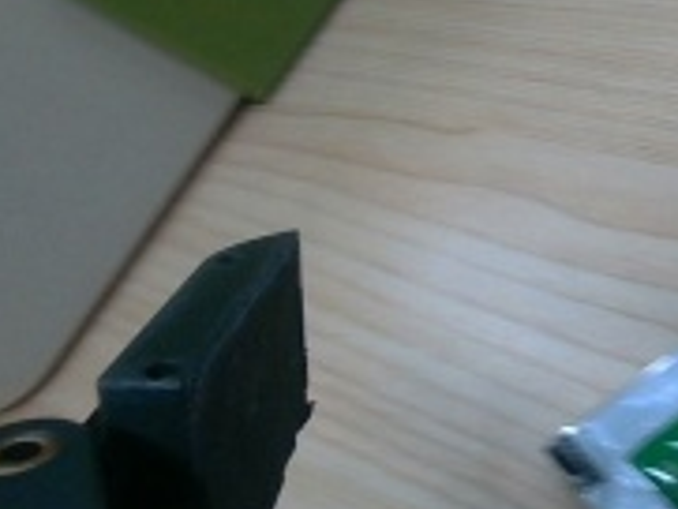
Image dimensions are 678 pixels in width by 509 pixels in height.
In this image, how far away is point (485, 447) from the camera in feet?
0.493

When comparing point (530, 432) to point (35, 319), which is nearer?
point (530, 432)

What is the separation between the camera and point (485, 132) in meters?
0.197

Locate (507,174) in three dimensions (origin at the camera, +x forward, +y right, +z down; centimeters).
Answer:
(18.7, 4.0, -1.9)

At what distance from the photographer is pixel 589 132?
184 millimetres

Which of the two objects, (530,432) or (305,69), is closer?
(530,432)

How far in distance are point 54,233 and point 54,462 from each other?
0.432 feet

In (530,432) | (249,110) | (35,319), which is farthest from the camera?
(249,110)

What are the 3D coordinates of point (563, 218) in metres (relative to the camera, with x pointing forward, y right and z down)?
(0.173, 0.049, -0.008)

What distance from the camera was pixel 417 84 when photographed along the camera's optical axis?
0.711ft

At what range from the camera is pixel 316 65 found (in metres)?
0.238

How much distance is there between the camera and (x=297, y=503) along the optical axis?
0.159 metres

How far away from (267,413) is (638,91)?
137mm

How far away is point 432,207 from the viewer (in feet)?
0.622

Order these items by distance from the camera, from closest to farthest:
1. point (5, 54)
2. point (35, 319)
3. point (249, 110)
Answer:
point (5, 54)
point (35, 319)
point (249, 110)

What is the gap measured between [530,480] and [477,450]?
0.012 metres

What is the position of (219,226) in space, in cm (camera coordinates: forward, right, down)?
(21.3, -2.9, -0.7)

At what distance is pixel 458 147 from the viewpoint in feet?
0.648

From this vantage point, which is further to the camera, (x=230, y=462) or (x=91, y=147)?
(x=91, y=147)

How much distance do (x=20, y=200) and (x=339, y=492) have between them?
0.302ft

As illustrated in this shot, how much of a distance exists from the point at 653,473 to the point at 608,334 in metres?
0.029

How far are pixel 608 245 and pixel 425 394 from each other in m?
0.049

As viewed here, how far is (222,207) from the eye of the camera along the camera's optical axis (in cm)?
21.7
